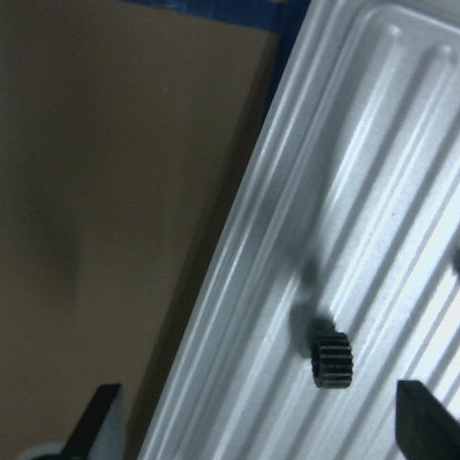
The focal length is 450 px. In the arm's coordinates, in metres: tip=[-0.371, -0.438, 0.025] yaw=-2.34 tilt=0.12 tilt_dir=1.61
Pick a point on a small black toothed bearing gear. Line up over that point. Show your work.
Small black toothed bearing gear: pixel (332, 354)
Going straight down, the gripper lands at: (257, 350)
Offset right in the picture ≈ 0.029 m
Offset up in the picture ≈ 0.006 m
Picture right, in the arm's axes = (cos(yaw), sin(yaw)) = (cos(-2.34), sin(-2.34)) = (-0.696, -0.718)
Picture up, in the arm's axes = (-sin(yaw), cos(yaw)) = (0.718, -0.696)
Move = offset right * picture right + offset up * picture up = 0.029 * (-0.696, -0.718) + 0.006 * (0.718, -0.696) = (-0.016, -0.025) m
Goal = tip + move = (-0.371, -0.438) + (-0.016, -0.025) = (-0.387, -0.463) m
Distance to move = sqrt((-0.016)^2 + (-0.025)^2) = 0.030 m
Lined up already (within 0.02 m)? 0.030 >= 0.02, so no
